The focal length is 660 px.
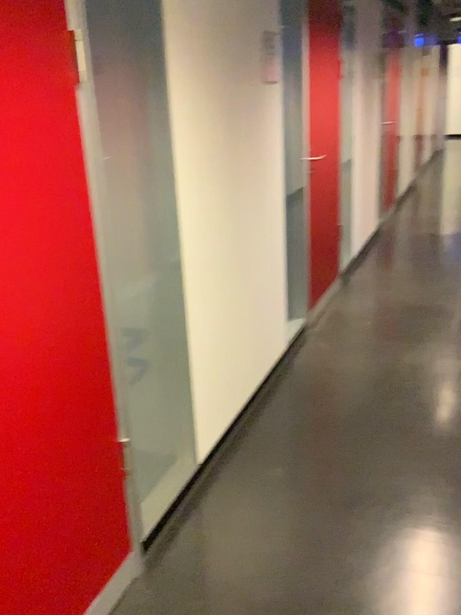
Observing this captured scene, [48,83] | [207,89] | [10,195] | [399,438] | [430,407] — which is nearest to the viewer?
[10,195]

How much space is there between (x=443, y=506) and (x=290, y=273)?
194 centimetres

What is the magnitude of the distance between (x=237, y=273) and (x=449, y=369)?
1.33 m

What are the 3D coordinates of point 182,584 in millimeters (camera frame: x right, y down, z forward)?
(-152, 870, 2086)

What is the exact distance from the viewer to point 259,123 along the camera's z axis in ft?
10.5

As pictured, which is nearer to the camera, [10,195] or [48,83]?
[10,195]

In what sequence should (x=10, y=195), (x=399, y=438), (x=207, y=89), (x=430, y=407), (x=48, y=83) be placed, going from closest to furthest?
(x=10, y=195) → (x=48, y=83) → (x=207, y=89) → (x=399, y=438) → (x=430, y=407)

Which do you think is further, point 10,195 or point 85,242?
point 85,242

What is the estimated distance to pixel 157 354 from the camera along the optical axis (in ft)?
7.73

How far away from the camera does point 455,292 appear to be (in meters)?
4.72

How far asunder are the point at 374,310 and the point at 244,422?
1.75 meters

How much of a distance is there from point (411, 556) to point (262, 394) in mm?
1320

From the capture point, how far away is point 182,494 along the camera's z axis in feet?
8.22

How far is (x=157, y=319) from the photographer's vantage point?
237cm

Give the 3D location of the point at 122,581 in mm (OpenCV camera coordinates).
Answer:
(-337, 858, 2086)

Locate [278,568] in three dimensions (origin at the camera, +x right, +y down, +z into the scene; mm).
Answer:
(155, 841, 2124)

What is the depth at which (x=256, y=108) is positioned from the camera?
3.12 metres

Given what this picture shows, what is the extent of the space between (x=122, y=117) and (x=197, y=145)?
435 mm

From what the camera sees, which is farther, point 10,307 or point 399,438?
point 399,438

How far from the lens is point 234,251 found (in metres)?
2.94

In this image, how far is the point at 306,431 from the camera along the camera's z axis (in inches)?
116

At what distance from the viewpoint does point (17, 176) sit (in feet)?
4.95

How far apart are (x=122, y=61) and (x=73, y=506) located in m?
1.32
